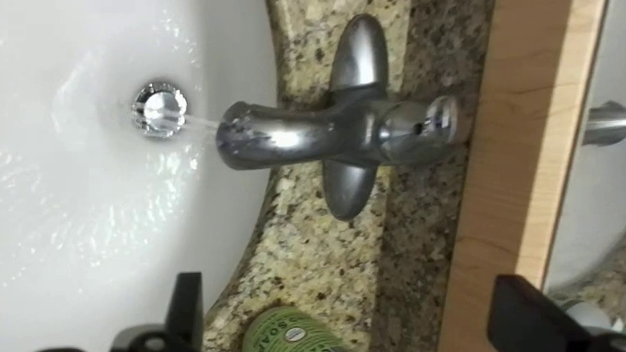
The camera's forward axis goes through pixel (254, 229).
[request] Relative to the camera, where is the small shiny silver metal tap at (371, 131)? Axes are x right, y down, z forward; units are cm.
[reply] (8.3, -6.7, 36.6)
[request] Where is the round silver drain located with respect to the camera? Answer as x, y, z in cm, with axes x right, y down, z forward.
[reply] (-8.8, -11.9, 51.3)
